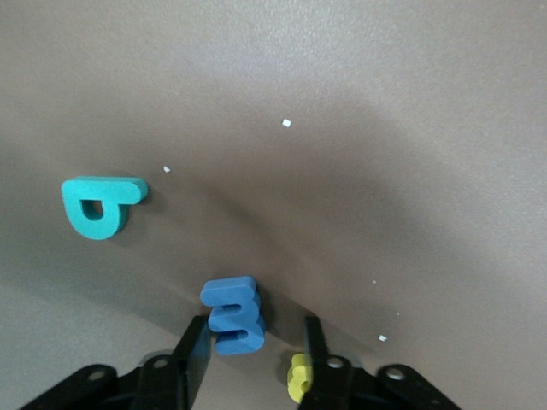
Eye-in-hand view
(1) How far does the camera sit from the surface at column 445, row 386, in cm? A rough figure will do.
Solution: 16 cm
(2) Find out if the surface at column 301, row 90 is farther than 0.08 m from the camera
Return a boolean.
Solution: true
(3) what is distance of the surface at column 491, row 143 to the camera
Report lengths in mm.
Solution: 123 mm
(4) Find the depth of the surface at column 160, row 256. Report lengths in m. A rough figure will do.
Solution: 0.15 m
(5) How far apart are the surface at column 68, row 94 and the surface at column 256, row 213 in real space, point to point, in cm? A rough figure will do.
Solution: 8 cm
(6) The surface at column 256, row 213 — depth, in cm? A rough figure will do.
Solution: 14 cm
